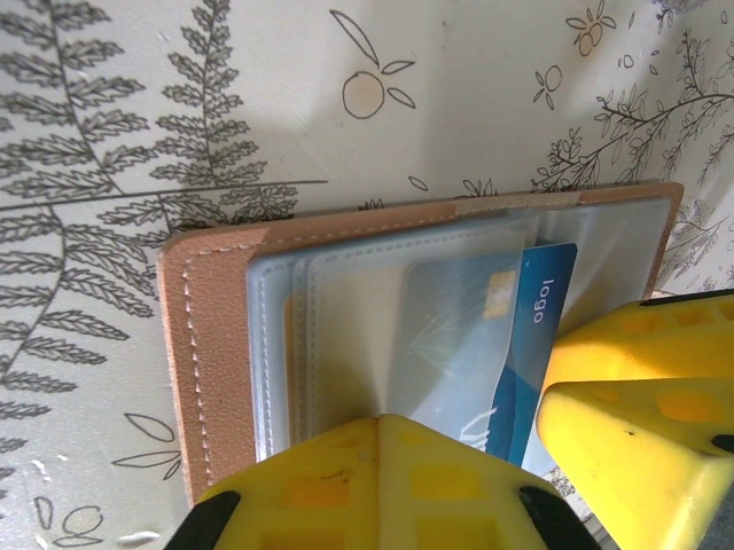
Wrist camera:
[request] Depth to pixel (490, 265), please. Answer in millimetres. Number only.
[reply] 97
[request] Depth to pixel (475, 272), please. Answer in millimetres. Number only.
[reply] 95
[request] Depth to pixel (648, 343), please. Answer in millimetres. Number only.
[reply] 116
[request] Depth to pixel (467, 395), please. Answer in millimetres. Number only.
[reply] 108
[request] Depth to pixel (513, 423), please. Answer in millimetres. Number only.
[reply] 123
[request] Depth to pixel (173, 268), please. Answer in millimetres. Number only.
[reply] 65
